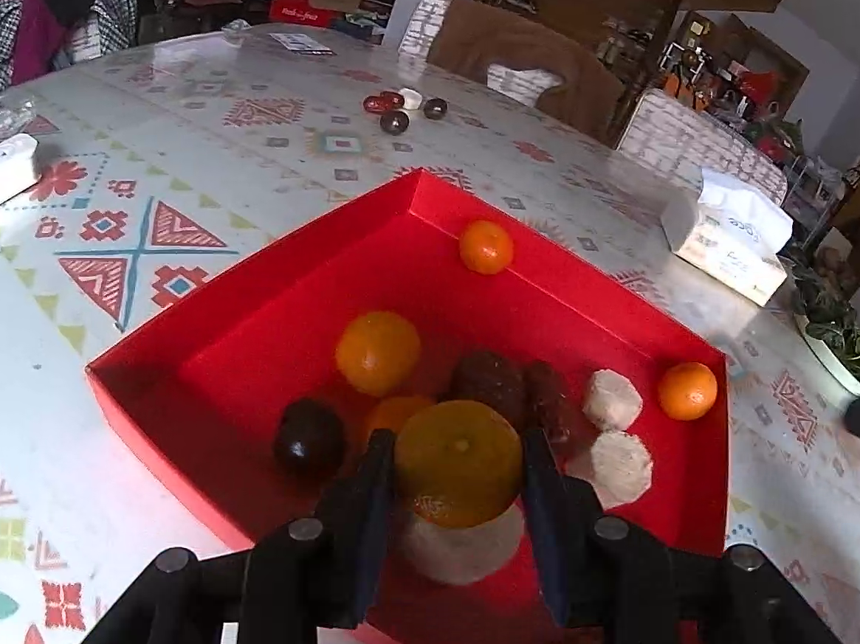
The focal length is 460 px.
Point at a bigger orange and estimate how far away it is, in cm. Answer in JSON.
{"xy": [379, 352], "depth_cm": 17.2}
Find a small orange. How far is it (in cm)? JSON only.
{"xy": [486, 246], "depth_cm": 25.9}
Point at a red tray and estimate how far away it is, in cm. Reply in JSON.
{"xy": [241, 336], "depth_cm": 18.3}
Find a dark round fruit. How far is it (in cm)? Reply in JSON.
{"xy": [308, 437], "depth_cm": 14.1}
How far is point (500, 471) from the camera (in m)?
0.106
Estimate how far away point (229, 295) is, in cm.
17.0
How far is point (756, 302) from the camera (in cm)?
43.5
